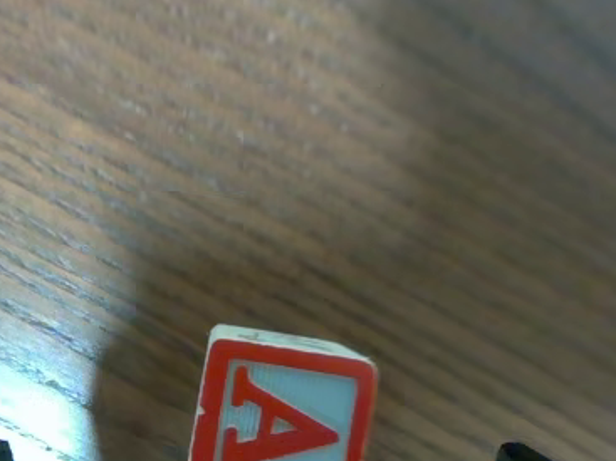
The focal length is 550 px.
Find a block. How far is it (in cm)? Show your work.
Pixel: (289, 386)
Opposite edges: (196, 412), (365, 441)
Apparent size = √((365 - 196)² + (441 - 412)²) = 171 px
True size ≈ 2.9 cm
Depth = focal length × true size / apparent size = 550 × 2.9 / 171 = 9.3 cm
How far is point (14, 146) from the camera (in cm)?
12.1
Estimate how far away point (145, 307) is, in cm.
12.2
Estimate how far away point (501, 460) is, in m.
0.093
